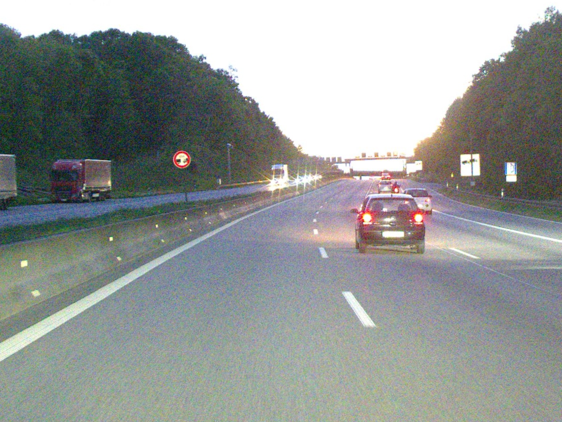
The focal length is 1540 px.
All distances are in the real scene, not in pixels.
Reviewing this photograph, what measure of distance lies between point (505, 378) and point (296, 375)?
5.78 ft

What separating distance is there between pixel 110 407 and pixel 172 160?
56.5m

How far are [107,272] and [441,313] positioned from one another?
8.90m

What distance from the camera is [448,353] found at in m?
14.7

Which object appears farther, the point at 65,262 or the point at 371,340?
the point at 65,262

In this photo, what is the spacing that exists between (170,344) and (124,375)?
251cm

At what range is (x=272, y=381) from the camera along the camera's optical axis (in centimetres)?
1257

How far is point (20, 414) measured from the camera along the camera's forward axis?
34.7 ft

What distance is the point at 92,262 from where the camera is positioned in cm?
2584

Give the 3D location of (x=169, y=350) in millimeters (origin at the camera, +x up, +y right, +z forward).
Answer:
(-1343, -1081, 14920)

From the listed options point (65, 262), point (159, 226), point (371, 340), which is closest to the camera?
point (371, 340)

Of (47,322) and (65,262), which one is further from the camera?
(65,262)

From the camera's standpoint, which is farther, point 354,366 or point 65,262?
point 65,262

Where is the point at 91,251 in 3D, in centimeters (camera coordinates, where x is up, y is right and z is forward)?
(-69, -321, 2621)

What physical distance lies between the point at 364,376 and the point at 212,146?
54530mm

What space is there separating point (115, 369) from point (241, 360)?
1.27m

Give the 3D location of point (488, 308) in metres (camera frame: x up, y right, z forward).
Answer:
(-1.28, 2.75, 20.47)

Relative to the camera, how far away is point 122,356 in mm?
14384

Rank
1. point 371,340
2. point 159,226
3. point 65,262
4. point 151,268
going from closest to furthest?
point 371,340
point 65,262
point 151,268
point 159,226

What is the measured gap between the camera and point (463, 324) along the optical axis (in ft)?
58.8

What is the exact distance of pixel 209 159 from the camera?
67.2 meters

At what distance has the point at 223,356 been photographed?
14.4m

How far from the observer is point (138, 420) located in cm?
1037
